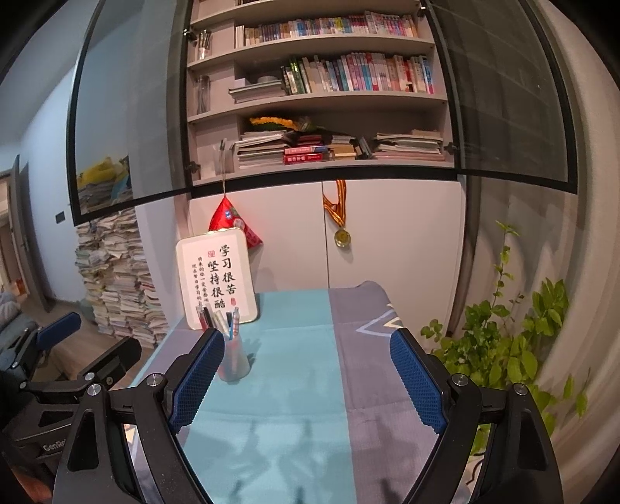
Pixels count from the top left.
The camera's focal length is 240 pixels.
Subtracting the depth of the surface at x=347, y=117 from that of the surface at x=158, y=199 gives -26.2 centimetres.
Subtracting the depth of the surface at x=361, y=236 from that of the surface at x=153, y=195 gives -20.2 centimetres.
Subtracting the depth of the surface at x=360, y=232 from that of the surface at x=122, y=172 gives 22.6 centimetres.
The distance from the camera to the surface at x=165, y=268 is 87.0 centimetres.
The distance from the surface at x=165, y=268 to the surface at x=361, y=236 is 79.0 centimetres.
